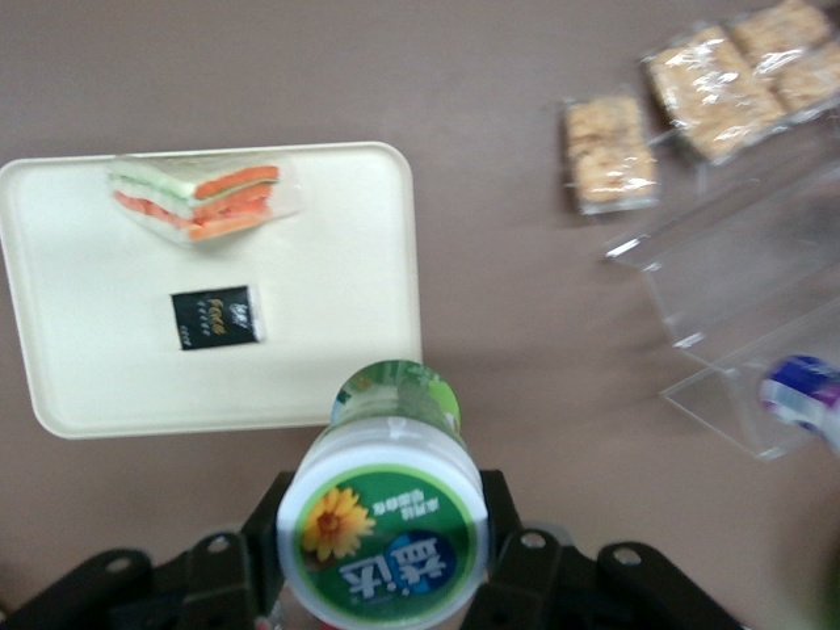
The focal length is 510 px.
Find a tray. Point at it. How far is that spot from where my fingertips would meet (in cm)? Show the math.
Where the fingertips would meet: at (394, 489), depth ≈ 15.5 cm
Tray: at (331, 269), depth ≈ 48.5 cm
Forward = object depth - fingertip depth = 48.5 - 15.5 = 33.0 cm
Right of the fingertips ≈ -8.1 cm
Down from the fingertips ≈ -9.7 cm
Distance = √(forward² + right² + down²) = √(33.0² + (-8.1)² + (-9.7)²) = 35.3 cm
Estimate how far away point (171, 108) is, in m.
0.459
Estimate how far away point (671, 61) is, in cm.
43.9
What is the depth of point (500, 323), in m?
0.499
